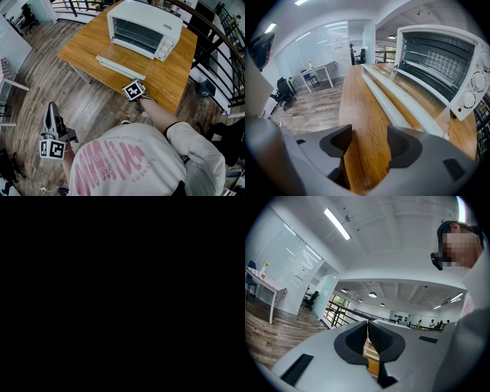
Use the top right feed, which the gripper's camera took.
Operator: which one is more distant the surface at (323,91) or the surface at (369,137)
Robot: surface at (323,91)
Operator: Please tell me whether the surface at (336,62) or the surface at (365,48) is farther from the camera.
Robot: surface at (365,48)
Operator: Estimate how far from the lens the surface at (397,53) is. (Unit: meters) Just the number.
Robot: 0.26
